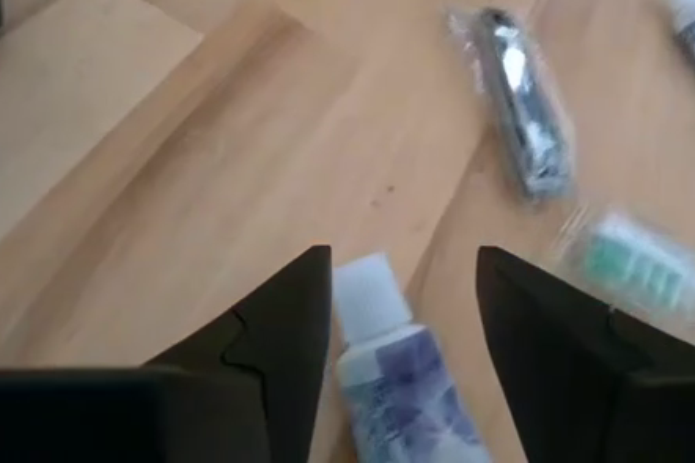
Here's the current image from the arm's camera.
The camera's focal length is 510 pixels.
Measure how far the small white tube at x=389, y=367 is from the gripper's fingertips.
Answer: ~1.0 in.
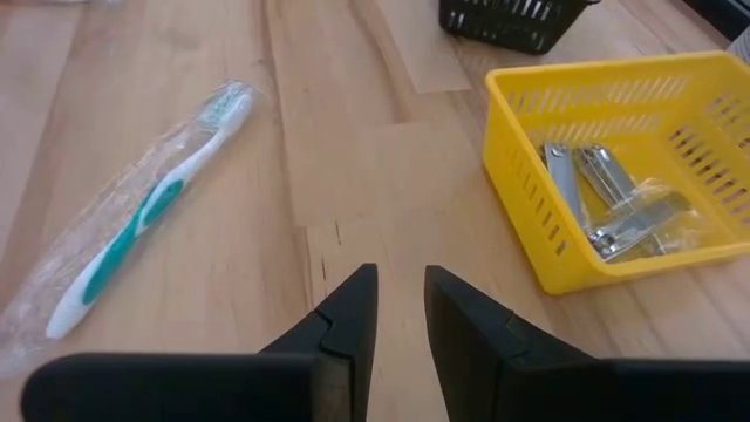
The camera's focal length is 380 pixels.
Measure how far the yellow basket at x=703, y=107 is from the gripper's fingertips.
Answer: ~9.2 in.
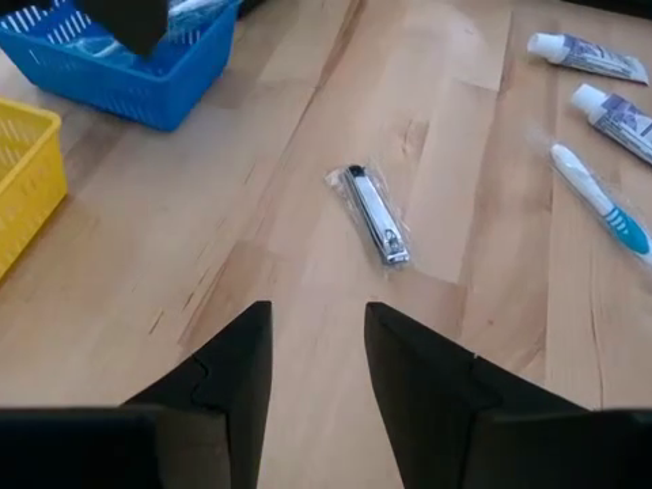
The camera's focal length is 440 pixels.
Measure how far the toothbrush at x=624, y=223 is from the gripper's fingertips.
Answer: ~10.5 in.
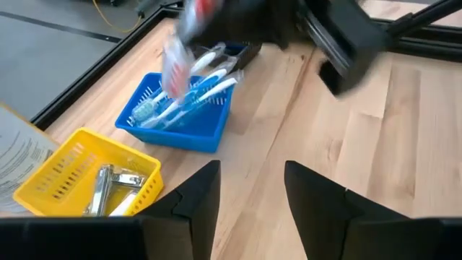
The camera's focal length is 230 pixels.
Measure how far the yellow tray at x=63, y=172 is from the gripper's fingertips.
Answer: ~13.0 in.
